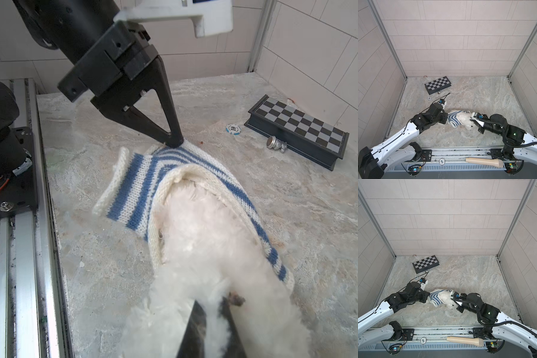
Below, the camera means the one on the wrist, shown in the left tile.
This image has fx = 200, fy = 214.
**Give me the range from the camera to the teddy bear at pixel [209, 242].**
0.110 metres from the camera.

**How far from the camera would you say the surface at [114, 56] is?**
Close to 0.153 metres.

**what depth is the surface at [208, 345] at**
0.059 metres.

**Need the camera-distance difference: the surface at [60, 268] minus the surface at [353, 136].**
About -0.218 metres.

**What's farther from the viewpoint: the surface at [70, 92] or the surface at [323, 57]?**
The surface at [323, 57] is further away.

